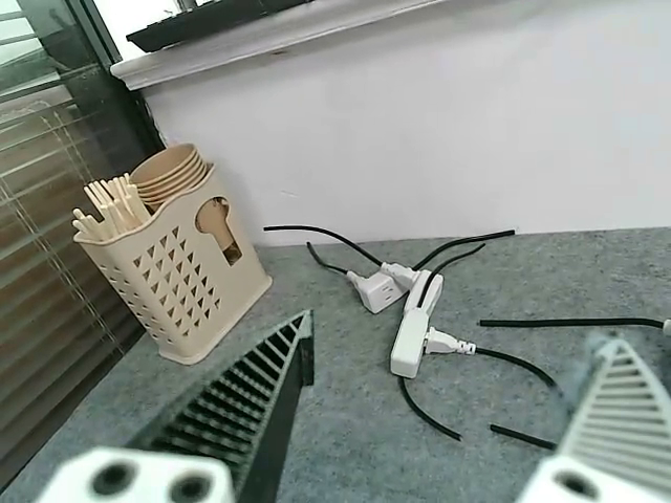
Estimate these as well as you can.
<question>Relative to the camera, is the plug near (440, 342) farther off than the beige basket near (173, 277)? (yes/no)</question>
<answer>no</answer>
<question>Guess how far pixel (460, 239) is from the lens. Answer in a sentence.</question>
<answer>It's 0.509 m away.</answer>
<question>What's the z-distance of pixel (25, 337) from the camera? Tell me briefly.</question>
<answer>Approximately 0.478 m.</answer>
